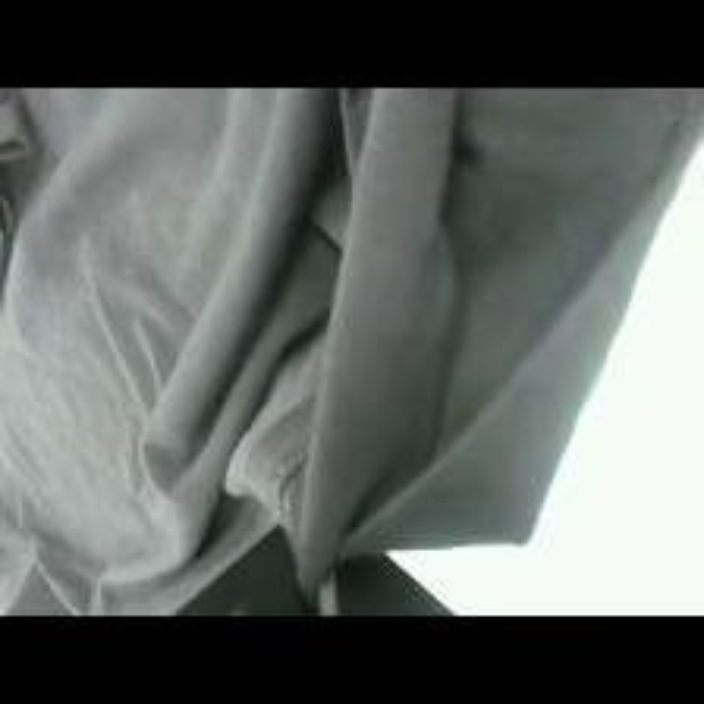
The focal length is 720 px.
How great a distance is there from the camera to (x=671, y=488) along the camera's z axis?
0.505ft

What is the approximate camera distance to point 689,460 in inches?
5.85

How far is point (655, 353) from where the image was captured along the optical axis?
0.480 feet

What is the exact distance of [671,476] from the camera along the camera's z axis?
0.153 meters

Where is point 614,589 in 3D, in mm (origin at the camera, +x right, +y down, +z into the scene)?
(74, 48, 174)

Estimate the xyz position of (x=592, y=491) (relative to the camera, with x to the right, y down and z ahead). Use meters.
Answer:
(0.067, 0.024, 0.170)

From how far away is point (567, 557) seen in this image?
0.595ft

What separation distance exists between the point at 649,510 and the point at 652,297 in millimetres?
49

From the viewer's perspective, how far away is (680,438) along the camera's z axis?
0.487ft

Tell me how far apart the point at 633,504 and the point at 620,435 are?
1.7cm

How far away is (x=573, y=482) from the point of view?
0.173 metres

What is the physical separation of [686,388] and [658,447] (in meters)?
0.016

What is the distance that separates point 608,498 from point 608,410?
22 millimetres

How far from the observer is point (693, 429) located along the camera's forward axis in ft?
0.478

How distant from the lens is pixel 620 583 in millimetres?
172

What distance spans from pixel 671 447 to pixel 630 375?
0.017 m

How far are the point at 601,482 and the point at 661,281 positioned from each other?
5.0 centimetres

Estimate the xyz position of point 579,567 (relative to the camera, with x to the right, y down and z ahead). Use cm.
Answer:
(6.8, 4.4, 18.0)
